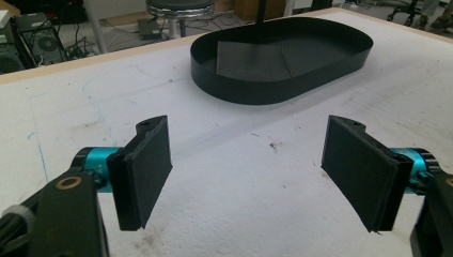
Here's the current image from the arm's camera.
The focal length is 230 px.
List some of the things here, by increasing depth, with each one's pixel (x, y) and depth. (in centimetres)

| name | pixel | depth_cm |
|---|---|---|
| black oval tray | [317, 51] | 38.4 |
| black computer tower | [45, 46] | 124.3 |

